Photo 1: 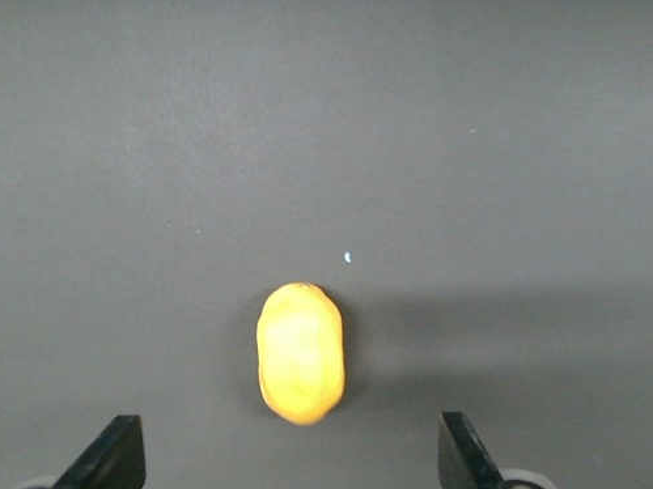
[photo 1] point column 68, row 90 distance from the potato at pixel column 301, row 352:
241 mm
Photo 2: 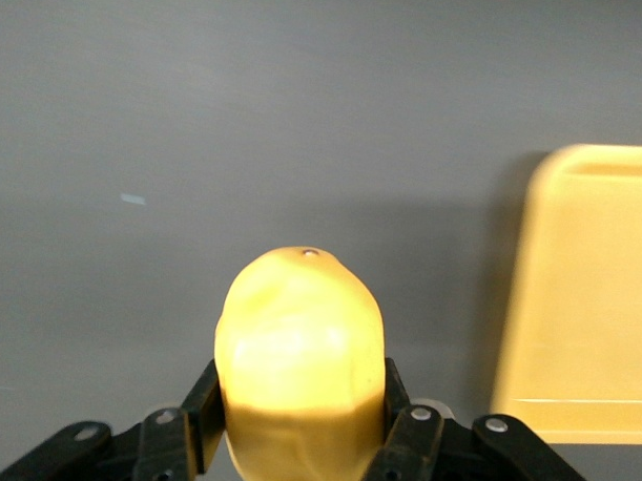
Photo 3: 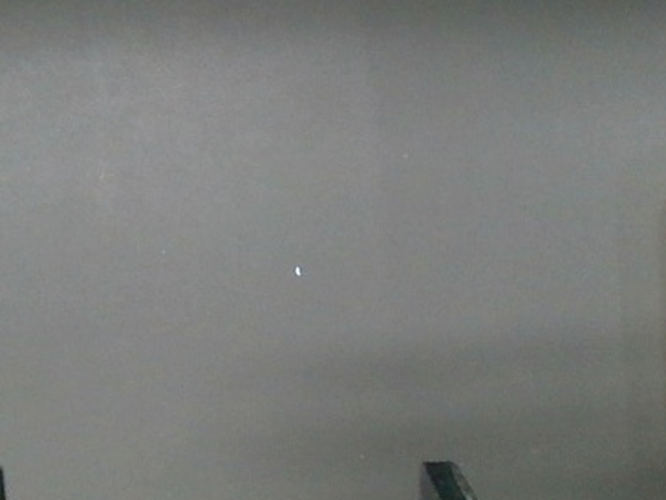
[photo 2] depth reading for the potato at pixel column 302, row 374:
114 mm
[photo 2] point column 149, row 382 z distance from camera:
375 mm
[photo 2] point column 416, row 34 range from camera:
297 mm
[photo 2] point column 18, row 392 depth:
376 mm
